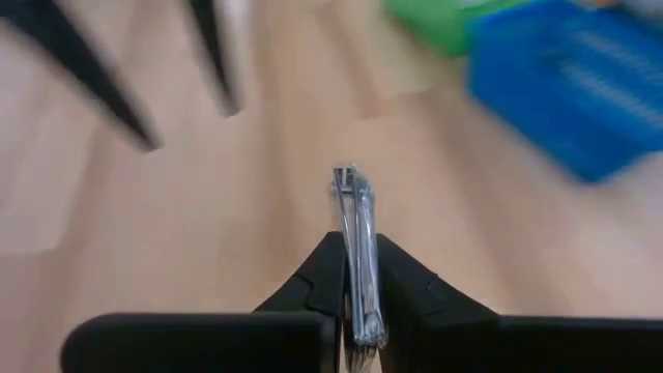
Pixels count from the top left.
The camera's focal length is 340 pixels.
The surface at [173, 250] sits 7.7 inches from the camera.
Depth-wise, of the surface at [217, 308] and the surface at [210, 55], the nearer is the surface at [210, 55].
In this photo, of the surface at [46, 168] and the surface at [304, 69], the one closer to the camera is the surface at [46, 168].
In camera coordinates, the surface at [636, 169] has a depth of 9.5 inches.
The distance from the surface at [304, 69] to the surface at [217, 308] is 8.5 inches.
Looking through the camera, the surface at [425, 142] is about 9.9 inches away.
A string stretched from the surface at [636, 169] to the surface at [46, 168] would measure 16.5 inches.
